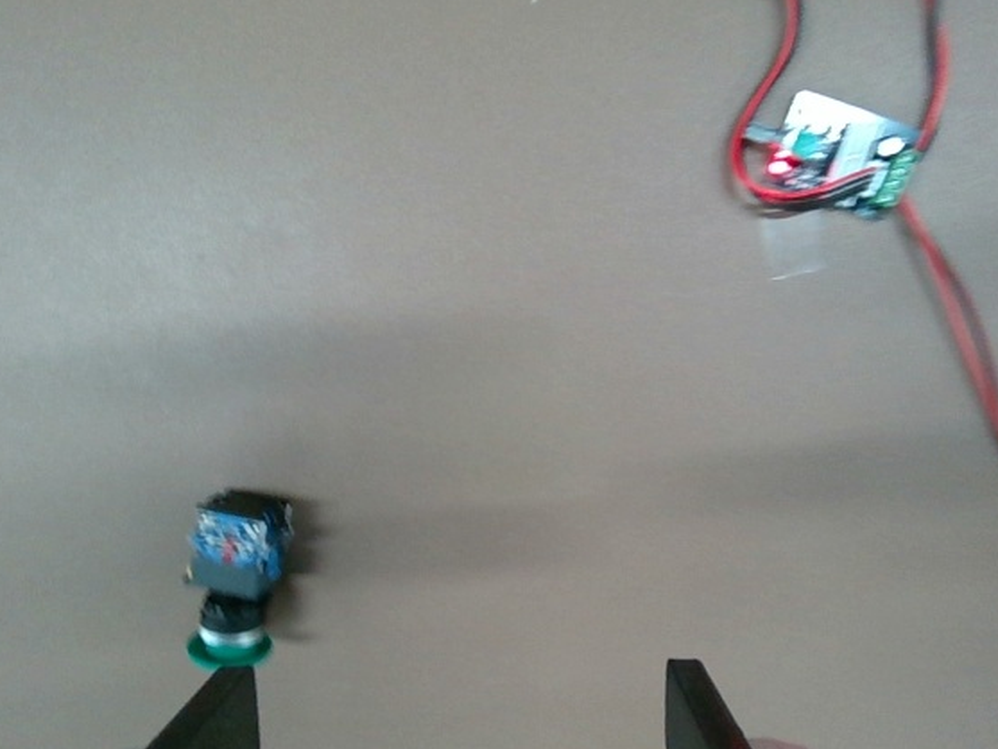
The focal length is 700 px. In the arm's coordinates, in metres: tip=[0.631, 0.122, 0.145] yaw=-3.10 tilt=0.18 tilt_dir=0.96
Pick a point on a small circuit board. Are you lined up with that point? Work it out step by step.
Small circuit board: at (826, 153)
Going straight down, the gripper lands at: (524, 473)
Error right in the picture ~ 0.120 m
Error up in the picture ~ 0.132 m
Picture right, in the arm's axes = (cos(yaw), sin(yaw)) = (cos(-3.10), sin(-3.10)) = (-0.999, -0.042)
Picture up, in the arm's axes = (-sin(yaw), cos(yaw)) = (0.042, -0.999)
Move = error right * picture right + error up * picture up = 0.120 * (-0.999, -0.042) + 0.132 * (0.042, -0.999) = (-0.114, -0.137) m
Target = tip + move = (0.631, 0.122) + (-0.114, -0.137) = (0.517, -0.015) m
Distance to move = sqrt((-0.114)**2 + (-0.137)**2) = 0.178 m
Lined up (within 0.02 m)? 0.178 >= 0.02, so no
